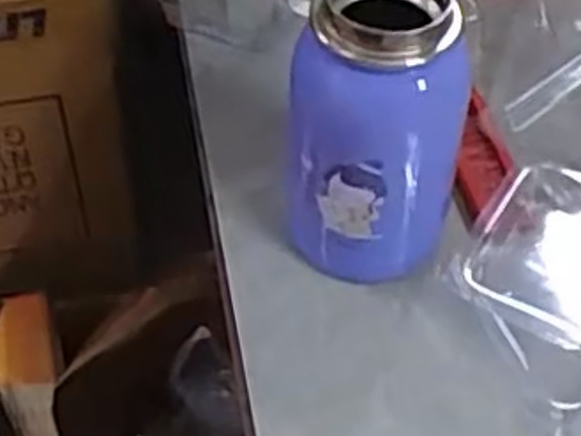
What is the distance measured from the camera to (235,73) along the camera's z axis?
610 millimetres

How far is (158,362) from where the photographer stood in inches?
32.66

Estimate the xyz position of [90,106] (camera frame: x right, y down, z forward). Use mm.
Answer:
(-140, -78, 745)

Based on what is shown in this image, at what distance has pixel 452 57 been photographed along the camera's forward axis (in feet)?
1.36

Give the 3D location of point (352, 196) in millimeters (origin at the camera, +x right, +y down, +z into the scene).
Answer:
(26, -9, 444)

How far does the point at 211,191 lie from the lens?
549 mm

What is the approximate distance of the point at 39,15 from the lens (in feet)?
2.22

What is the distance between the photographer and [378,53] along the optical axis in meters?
0.40

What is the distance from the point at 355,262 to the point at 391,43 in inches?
4.93

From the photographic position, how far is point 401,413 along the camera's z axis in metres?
0.45

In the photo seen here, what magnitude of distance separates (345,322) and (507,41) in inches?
7.28

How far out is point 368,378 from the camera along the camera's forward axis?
0.46 metres

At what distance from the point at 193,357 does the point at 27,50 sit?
0.27m

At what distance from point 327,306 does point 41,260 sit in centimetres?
42.7

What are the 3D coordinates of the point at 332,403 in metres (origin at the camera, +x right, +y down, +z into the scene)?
(0.018, 0.079, 0.453)

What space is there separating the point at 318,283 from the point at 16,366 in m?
0.39
